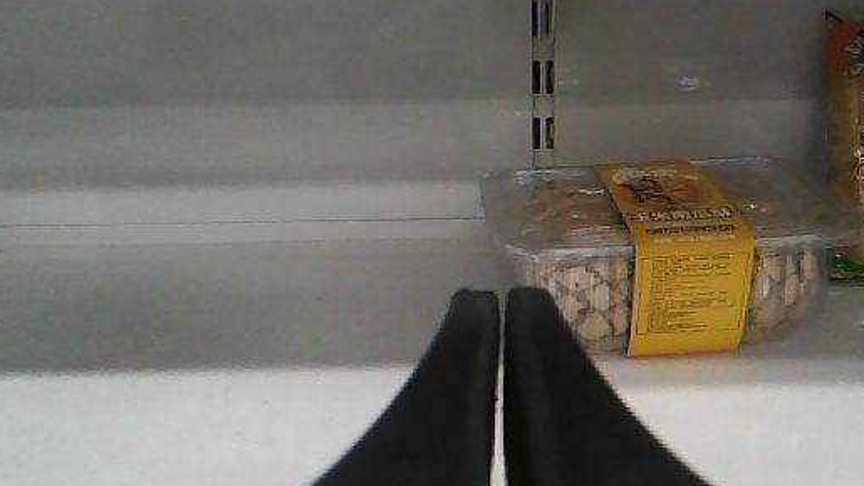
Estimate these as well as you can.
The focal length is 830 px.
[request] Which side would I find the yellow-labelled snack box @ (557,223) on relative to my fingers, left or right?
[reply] right
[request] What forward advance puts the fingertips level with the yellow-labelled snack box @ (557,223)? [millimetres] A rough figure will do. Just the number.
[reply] 380
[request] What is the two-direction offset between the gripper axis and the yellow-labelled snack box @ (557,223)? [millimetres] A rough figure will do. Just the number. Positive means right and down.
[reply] (40, 171)
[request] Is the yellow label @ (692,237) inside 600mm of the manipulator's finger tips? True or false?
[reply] true
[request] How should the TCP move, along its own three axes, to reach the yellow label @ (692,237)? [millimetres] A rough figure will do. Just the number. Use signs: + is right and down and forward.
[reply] (117, 161, 341)
